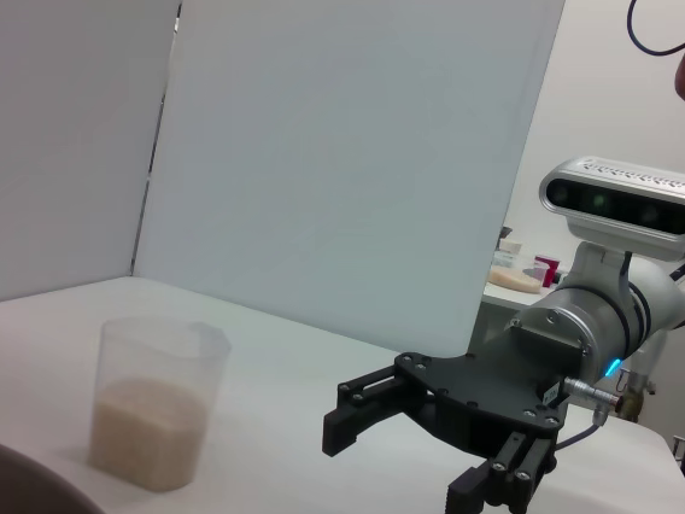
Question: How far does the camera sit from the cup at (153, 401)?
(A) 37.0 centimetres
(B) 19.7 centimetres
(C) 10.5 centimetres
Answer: A

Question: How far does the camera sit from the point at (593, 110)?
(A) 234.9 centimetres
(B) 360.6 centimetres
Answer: A

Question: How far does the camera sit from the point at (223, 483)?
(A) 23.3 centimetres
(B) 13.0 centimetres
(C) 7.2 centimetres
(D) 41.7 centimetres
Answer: D

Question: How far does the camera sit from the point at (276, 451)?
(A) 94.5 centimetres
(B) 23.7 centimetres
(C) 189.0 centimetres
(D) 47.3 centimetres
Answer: D

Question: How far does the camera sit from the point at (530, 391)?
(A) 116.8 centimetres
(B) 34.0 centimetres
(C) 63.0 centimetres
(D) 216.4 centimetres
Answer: B

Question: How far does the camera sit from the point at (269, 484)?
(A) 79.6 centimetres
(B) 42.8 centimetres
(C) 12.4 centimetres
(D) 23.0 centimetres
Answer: B

